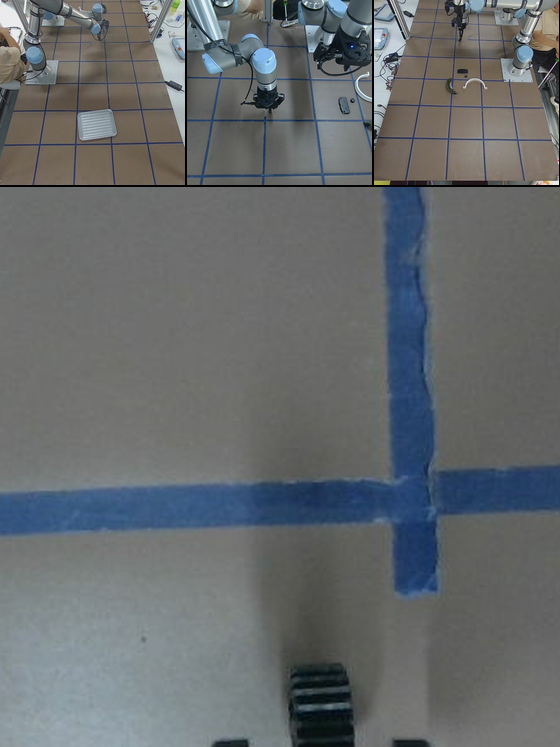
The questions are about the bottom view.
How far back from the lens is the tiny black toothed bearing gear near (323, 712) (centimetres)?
17
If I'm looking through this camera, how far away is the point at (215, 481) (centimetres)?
18
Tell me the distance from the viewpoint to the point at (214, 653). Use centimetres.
18
